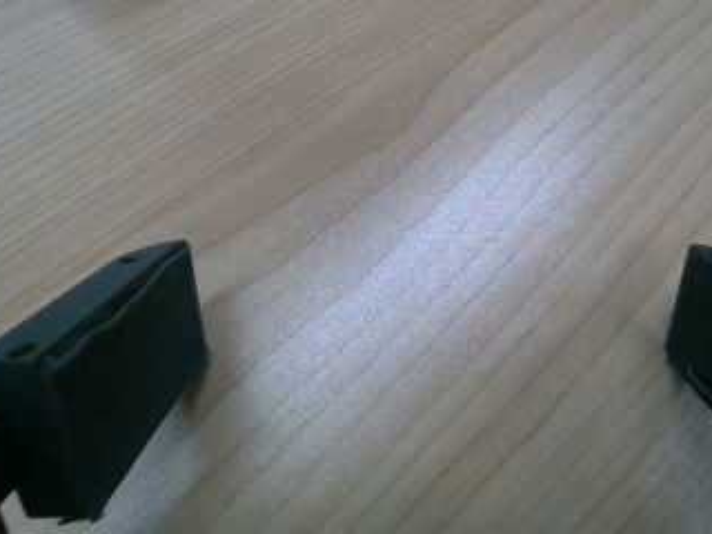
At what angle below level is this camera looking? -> 67°
